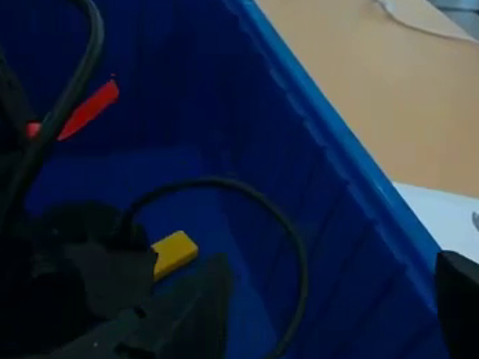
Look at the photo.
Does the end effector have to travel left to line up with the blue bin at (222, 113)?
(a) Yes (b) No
a

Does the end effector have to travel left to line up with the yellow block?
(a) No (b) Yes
b

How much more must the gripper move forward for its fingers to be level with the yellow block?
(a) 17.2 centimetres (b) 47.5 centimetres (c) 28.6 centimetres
c

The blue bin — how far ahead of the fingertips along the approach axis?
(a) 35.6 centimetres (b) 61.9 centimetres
a

